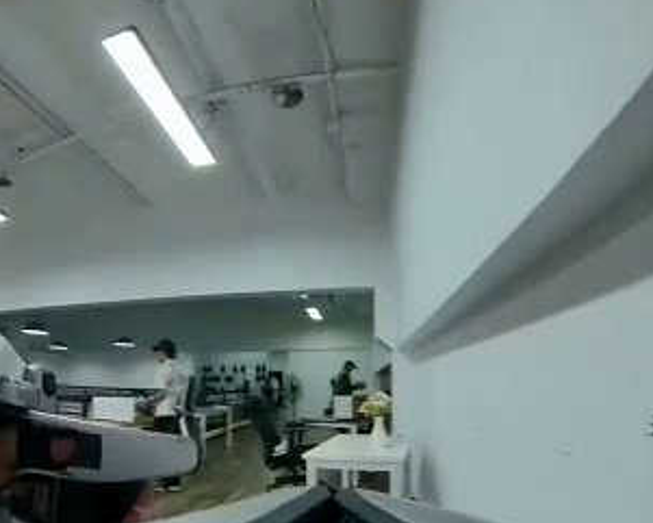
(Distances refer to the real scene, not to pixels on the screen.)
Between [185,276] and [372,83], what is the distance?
2544 mm

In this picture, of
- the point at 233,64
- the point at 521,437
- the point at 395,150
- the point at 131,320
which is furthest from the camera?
the point at 131,320

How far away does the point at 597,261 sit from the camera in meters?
0.561

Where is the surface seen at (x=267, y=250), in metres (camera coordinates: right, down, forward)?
(-0.599, -0.118, 3.379)

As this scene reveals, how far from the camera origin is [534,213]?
59.2cm

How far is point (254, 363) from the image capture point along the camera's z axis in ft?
14.414

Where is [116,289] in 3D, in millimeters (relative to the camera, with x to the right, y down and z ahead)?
(-2407, 245, 3426)

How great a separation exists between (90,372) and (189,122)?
4096 millimetres

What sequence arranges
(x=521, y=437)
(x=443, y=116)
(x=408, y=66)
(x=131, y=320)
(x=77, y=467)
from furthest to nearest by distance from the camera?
1. (x=131, y=320)
2. (x=408, y=66)
3. (x=443, y=116)
4. (x=521, y=437)
5. (x=77, y=467)

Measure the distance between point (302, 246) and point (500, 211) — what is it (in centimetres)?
270.5

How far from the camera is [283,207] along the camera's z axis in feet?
11.683

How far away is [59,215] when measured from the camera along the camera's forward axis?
392.8 centimetres

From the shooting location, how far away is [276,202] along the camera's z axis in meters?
3.589

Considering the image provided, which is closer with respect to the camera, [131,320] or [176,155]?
[176,155]

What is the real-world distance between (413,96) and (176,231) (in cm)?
288.4

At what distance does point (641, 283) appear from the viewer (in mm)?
435

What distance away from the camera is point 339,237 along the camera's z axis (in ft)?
11.010

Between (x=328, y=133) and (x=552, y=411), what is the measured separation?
8.590 ft

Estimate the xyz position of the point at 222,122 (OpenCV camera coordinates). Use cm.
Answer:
(-84.0, -114.9, 262.5)

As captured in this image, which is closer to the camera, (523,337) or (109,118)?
(523,337)

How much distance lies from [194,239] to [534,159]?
349.0 cm

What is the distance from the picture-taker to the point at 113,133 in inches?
108.63

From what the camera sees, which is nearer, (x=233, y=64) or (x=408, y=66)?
(x=408, y=66)
